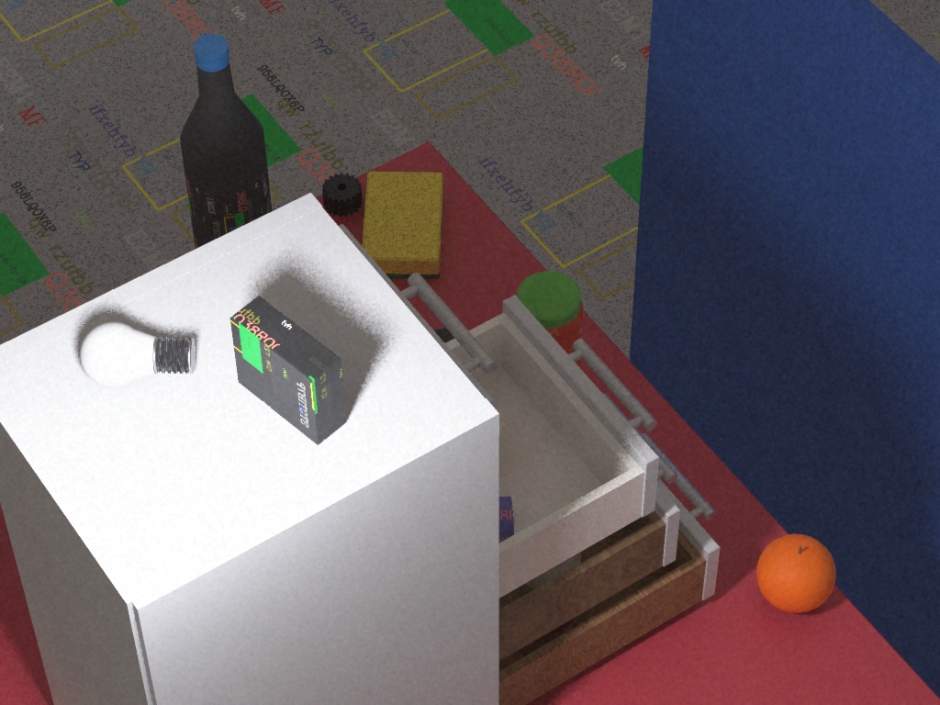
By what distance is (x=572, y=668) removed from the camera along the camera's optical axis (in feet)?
7.015

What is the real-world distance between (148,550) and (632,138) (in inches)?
72.19

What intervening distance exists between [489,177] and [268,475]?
1.692 m

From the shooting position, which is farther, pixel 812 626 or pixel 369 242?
pixel 369 242

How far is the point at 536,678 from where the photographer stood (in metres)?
2.112

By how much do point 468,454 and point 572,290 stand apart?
528mm

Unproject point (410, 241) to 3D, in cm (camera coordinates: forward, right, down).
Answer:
(243.4, -5.6, -10.6)

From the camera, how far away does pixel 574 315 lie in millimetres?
2250

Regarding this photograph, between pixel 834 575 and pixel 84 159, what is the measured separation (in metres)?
1.531

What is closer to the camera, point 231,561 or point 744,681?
point 231,561

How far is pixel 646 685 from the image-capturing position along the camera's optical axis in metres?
2.162

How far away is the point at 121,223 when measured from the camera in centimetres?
332.0

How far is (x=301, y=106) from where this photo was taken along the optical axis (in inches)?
135.80

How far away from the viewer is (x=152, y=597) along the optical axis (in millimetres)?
1650

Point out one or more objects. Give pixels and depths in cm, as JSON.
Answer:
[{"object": "sponge", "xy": [404, 222], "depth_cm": 244.9}, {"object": "bulb", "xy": [132, 354], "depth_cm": 172.9}]

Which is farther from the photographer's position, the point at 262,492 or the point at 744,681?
the point at 744,681

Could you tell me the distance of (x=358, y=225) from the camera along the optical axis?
248.7cm

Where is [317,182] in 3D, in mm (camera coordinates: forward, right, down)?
(3363, -201, -224)
